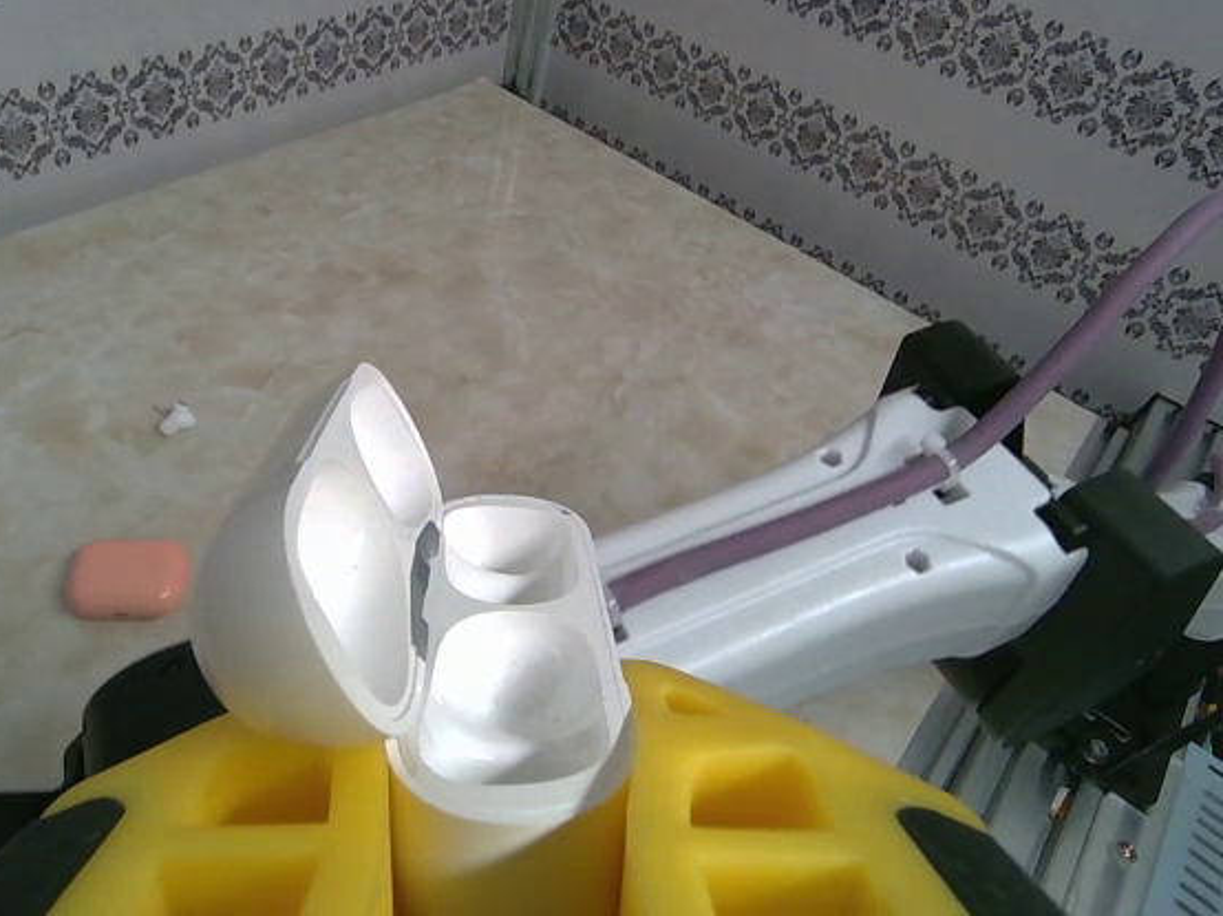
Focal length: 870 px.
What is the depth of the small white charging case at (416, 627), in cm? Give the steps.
Physical span ≈ 3.9 cm
Edge pixels: (267, 460), (581, 813)
Apparent span = sqrt((581 - 267)^2 + (813 - 460)^2) = 472 px
Depth = focal length * physical span / apparent span = 870 * 3.9 / 472 = 7.2 cm
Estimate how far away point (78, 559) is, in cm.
46.1
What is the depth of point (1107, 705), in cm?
47.6
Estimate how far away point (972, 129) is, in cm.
74.5
